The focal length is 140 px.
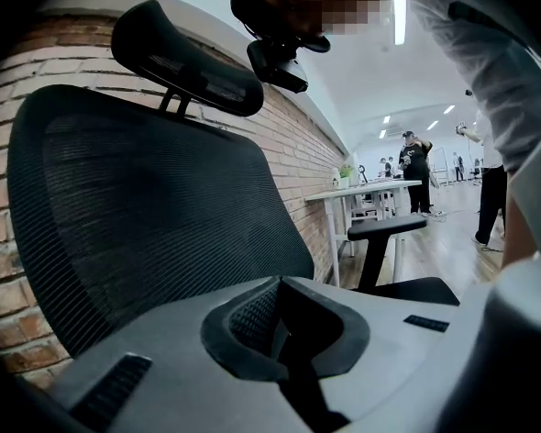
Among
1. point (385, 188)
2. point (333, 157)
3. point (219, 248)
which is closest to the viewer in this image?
point (219, 248)

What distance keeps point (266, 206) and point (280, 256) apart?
0.405ft

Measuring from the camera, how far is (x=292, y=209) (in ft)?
2.278

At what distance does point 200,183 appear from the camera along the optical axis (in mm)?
213

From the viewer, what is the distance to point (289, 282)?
0.098m

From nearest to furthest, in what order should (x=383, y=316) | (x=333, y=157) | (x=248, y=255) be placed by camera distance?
(x=383, y=316), (x=248, y=255), (x=333, y=157)

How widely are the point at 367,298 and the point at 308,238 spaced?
31.18 inches

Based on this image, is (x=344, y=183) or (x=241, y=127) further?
(x=344, y=183)

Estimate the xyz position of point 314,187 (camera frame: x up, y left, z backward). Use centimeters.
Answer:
(21.0, -32.2, -95.5)

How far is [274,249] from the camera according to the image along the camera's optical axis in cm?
30.7

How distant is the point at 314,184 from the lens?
3.139 feet

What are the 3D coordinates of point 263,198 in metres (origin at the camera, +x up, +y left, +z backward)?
(0.045, 0.017, -0.340)

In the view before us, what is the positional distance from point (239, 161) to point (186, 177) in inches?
5.77

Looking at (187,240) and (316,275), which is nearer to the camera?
(187,240)

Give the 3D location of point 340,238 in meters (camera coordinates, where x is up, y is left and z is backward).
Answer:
(-0.133, -0.418, -0.764)

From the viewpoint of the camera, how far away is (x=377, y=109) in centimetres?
216.3

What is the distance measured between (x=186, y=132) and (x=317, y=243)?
0.948m

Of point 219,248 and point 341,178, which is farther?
point 341,178

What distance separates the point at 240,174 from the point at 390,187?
67.0 centimetres

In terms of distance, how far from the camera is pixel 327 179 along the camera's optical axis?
1.224m

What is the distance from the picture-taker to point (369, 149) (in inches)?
125.98

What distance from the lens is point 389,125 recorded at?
2.338 m

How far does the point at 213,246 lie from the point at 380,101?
13.635 ft
